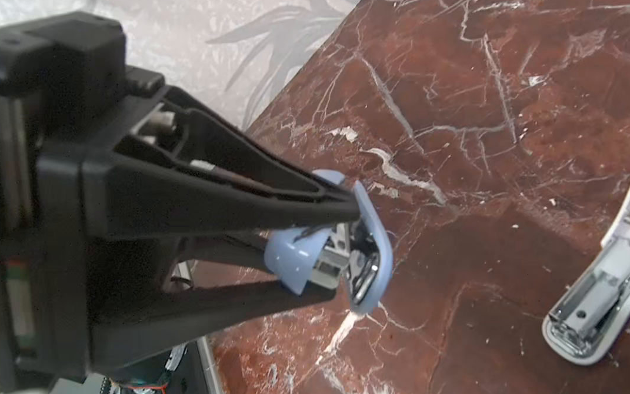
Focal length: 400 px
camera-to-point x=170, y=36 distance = 58.7 centimetres
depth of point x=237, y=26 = 61.7 centimetres
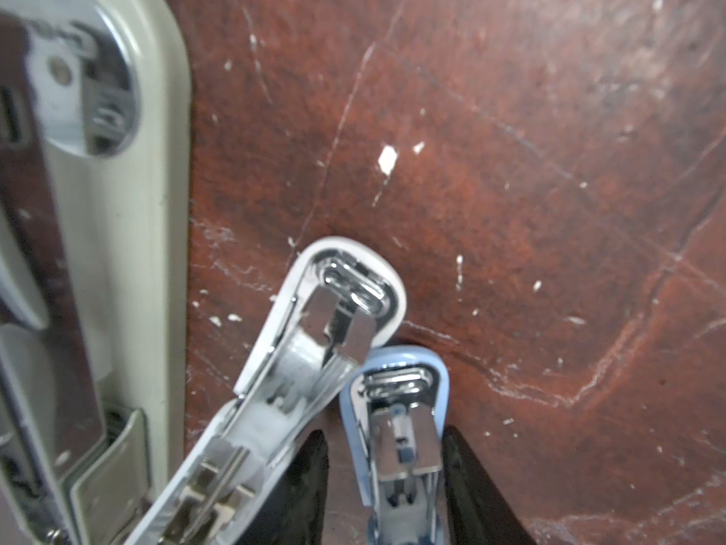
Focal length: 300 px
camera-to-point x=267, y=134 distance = 6.7 centimetres
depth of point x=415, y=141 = 6.2 centimetres
